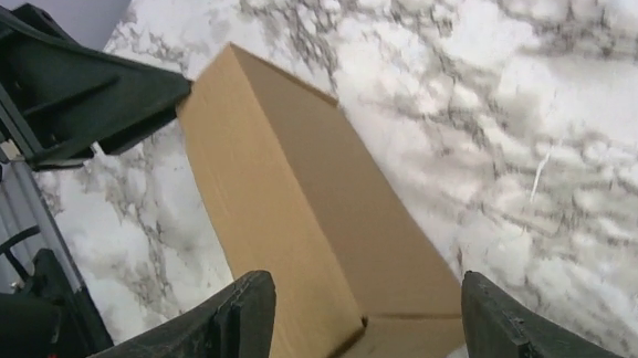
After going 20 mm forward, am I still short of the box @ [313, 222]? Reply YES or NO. YES
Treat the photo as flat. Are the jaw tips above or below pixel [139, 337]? above
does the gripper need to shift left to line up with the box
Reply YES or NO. YES
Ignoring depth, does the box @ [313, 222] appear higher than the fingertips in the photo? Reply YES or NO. YES
